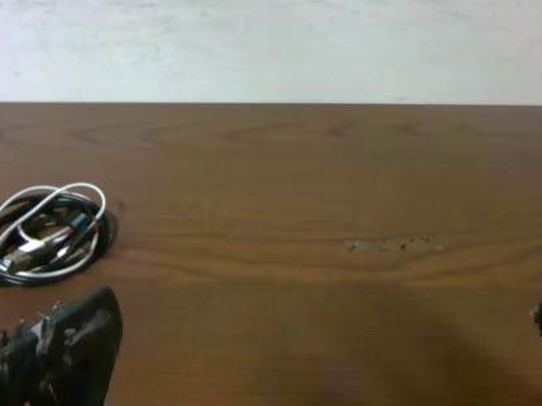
### Which way is the small scuff at (x=394, y=246), left or right of the gripper jaws?
Right.

### Along the tool's pointing axis, how far past the tip is the small scuff at (x=394, y=246)? Roughly is fine.
9 inches.

